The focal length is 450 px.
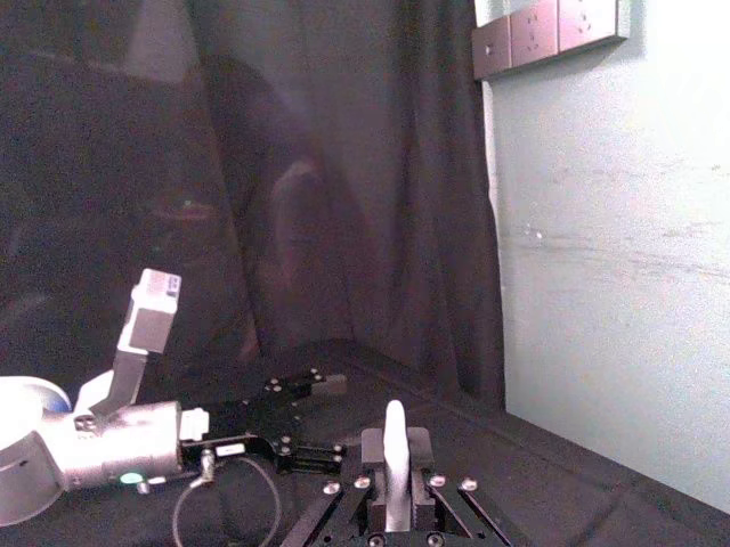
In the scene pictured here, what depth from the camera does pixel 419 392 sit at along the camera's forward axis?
653 millimetres

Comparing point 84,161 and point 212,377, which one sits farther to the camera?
point 212,377

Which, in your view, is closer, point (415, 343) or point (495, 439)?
point (495, 439)

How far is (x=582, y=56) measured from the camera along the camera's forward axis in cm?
69.9

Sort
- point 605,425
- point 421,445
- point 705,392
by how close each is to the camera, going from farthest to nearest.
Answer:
1. point 605,425
2. point 705,392
3. point 421,445

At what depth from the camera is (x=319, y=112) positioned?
2.631ft

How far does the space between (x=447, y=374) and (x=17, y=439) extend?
77.1 centimetres

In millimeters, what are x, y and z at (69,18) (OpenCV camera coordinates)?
(-420, -364, 633)

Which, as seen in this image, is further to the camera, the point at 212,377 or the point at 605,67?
the point at 212,377

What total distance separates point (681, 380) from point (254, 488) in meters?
0.64

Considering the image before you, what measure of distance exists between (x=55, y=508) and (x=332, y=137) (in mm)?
668

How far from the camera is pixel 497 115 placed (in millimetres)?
851

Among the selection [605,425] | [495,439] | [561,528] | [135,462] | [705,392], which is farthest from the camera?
[605,425]

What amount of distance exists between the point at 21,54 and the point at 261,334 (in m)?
0.56

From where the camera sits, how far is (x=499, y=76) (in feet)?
2.67

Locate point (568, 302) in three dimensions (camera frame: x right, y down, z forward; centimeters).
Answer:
(36.9, 5.2, 80.8)

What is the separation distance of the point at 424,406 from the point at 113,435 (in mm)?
389

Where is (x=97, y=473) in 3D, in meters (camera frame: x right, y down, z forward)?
(-0.202, 0.152, 0.337)

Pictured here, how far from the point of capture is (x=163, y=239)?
0.74 m

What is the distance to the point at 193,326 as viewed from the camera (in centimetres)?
78.6

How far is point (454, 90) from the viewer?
0.84m

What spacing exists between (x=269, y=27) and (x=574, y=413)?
2.879ft

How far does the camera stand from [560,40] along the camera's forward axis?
0.69m
